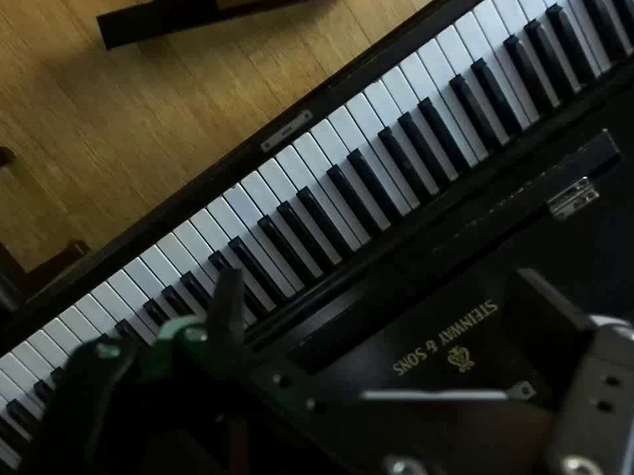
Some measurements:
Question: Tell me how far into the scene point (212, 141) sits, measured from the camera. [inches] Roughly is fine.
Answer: 48 inches

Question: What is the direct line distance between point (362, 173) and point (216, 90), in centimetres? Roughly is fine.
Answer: 78 centimetres

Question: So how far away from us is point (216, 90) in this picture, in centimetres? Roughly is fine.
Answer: 120 centimetres

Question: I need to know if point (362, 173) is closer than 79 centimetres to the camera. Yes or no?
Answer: yes

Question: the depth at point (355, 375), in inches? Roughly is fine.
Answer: 22 inches

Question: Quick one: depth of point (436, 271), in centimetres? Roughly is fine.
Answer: 55 centimetres

